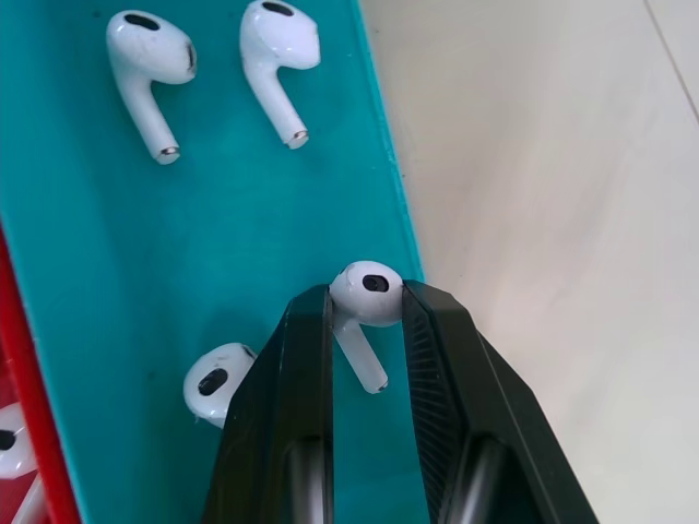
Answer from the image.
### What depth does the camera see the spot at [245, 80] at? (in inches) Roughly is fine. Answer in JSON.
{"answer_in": 5}

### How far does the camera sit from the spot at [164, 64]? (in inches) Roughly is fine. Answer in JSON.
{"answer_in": 4}

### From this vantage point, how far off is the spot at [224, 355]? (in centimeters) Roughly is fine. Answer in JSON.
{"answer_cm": 10}

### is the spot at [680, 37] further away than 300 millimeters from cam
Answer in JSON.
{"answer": false}

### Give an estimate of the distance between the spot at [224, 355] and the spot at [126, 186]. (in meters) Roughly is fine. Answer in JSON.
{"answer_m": 0.05}

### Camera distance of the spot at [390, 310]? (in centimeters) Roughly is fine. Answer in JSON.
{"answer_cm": 9}

